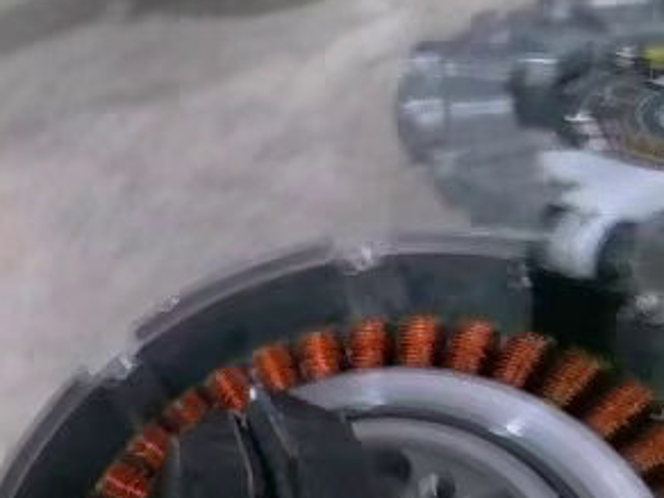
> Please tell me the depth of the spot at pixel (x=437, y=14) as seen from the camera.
Depth: 7.7 in.
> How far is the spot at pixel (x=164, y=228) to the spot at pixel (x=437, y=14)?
About 2.9 in apart.
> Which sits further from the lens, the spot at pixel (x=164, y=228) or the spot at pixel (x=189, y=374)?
My answer is the spot at pixel (x=164, y=228).
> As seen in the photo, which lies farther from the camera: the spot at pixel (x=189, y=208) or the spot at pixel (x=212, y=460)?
It's the spot at pixel (x=189, y=208).
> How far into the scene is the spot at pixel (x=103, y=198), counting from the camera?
Roughly 6.9 in.
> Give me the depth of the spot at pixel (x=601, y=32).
Estimated at 6.4 in.
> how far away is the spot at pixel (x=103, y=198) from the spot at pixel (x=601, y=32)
Just about 3.6 in.
